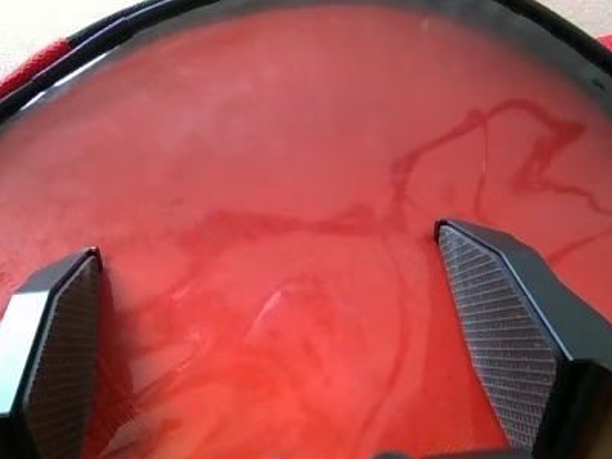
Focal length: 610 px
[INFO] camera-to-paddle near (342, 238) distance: 12.7cm
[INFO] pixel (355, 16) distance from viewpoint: 14.8cm
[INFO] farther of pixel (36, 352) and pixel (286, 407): Pixel (286, 407)
